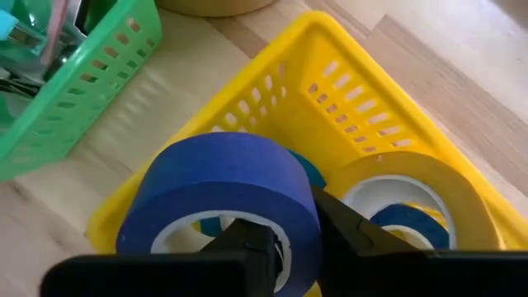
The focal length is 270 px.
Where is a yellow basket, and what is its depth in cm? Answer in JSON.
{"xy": [312, 97], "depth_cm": 14.2}
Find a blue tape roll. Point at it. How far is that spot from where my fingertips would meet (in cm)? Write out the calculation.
Where the fingertips would meet: at (295, 194), depth ≈ 10.9 cm
Blue tape roll: at (226, 173), depth ≈ 6.5 cm
Ahead = object depth - fingertip depth = 6.5 - 10.9 = -4.4 cm
Right of the fingertips ≈ -2.1 cm
Down from the fingertips ≈ -1.2 cm
Total distance = √(ahead² + right² + down²) = √((-4.4)² + (-2.1)² + (-1.2)²) = 5.0 cm
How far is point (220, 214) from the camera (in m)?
0.07
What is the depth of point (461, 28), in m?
0.15
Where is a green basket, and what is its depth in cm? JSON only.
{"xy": [58, 118], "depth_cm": 10.7}
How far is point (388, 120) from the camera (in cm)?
10.3
